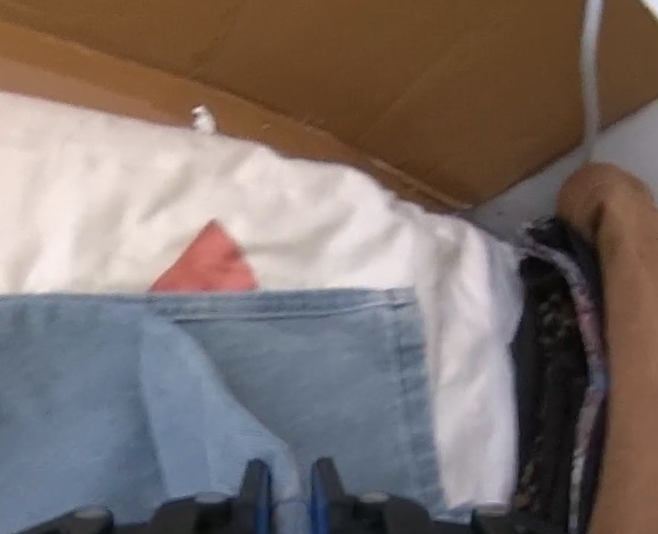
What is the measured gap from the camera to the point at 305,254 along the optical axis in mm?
291

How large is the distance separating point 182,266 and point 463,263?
187 mm

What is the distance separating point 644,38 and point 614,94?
4.4 cm

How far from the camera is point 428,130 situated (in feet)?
1.135

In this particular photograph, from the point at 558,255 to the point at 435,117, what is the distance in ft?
0.369

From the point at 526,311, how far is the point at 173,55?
282mm

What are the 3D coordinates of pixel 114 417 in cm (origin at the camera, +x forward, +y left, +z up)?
(21.3, 9.0, -6.2)

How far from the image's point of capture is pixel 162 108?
311 mm

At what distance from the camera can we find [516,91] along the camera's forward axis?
0.299m

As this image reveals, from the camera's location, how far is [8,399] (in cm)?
19.2

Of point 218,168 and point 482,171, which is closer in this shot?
point 218,168

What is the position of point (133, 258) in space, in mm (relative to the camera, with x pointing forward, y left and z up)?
(249, 92, 6)

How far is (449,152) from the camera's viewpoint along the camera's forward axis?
0.359 metres

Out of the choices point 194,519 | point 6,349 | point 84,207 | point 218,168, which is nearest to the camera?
point 194,519

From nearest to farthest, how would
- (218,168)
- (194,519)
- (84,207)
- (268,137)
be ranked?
(194,519)
(84,207)
(218,168)
(268,137)

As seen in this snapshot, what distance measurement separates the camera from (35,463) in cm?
18.8

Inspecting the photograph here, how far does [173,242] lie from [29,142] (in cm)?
9.1

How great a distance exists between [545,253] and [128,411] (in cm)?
25.0

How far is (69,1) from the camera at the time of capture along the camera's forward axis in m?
0.274

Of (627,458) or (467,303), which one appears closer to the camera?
(627,458)

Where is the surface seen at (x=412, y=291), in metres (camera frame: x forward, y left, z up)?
(0.292, -0.045, -0.013)

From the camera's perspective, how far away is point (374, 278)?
302 millimetres

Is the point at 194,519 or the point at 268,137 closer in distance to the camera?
the point at 194,519
